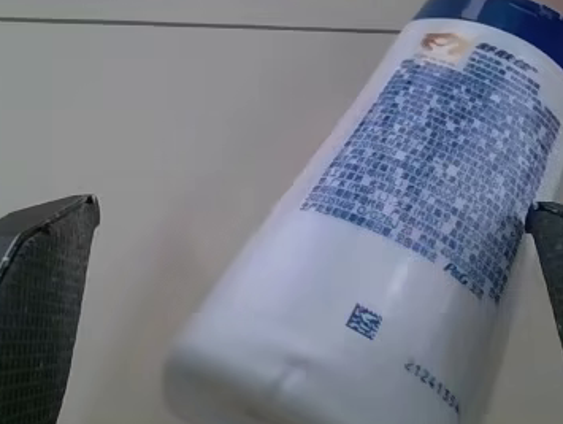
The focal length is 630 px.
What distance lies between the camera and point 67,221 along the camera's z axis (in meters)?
0.09

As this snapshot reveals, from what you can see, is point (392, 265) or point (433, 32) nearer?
point (392, 265)

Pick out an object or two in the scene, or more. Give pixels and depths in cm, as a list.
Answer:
- white tube [424,248]: 10.3 cm

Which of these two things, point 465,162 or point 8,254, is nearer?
point 8,254

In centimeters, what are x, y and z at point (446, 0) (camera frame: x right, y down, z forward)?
(4.0, -5.2, 15.3)

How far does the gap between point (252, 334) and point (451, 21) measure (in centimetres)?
9.2

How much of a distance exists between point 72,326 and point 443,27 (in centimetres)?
10.5

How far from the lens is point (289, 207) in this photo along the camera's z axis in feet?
0.38

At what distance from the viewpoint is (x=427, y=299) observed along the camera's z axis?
3.86 inches

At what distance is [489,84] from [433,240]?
0.04m

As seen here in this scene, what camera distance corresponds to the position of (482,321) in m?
0.10

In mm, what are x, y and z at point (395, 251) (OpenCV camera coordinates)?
(18, 6, 102)

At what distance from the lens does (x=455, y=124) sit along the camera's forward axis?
4.79 inches

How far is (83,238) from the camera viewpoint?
0.10m

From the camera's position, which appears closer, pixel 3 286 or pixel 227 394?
pixel 3 286

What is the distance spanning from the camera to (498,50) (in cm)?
13.6

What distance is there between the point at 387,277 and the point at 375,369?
15mm

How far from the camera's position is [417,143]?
11.8 centimetres
